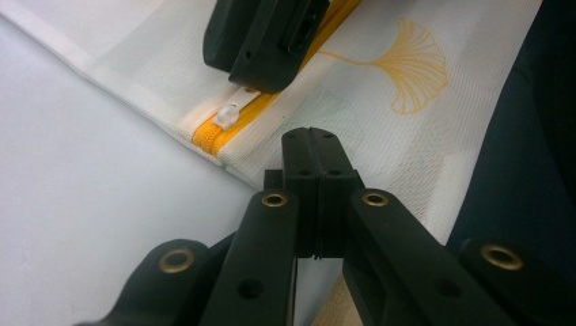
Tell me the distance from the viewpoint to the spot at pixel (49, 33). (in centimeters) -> 14.2 centimeters
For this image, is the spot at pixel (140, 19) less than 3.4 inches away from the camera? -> nope
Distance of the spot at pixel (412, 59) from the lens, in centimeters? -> 14.1 centimeters
